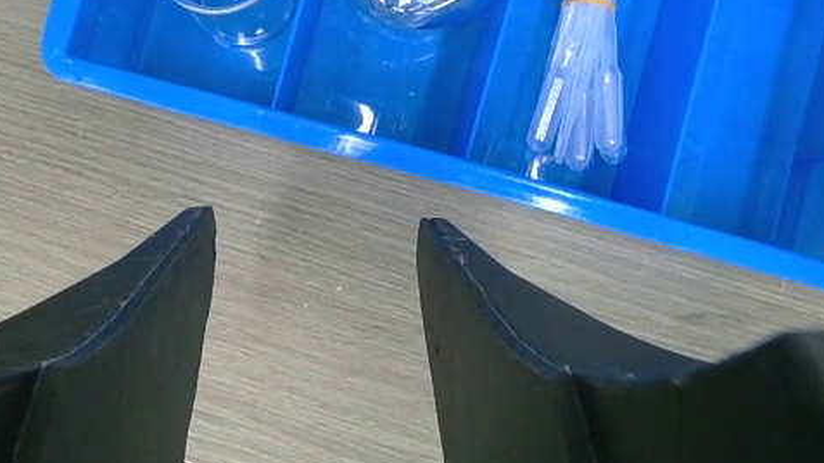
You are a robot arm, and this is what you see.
How far do the fingertips need to slide left or right to match up with the blue compartmented bin at x=747, y=4? No need to be exact. Write numbers in words.
Right by twenty-one centimetres.
Would the gripper still be short of the blue compartmented bin at x=747, y=4 after advancing 9 centimetres in the direction it points?
Yes.
